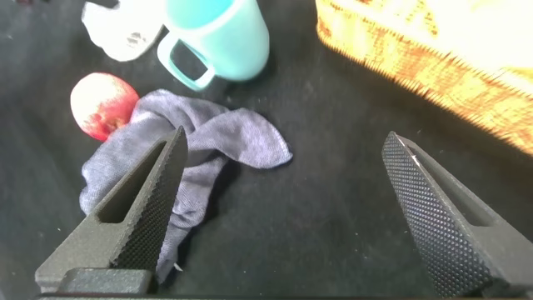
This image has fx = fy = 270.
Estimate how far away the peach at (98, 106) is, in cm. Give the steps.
Physical size: about 6.6 cm
Edges: (79, 125), (124, 81)
Size in the image = sqrt((124 - 79)^2 + (125 - 81)^2) = 63 px
Depth = focal length * physical size / size in the image = 270 * 6.6 / 63 = 28.3 cm
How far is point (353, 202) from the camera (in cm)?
23.7
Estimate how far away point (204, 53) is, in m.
0.242
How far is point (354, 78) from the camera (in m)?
0.262
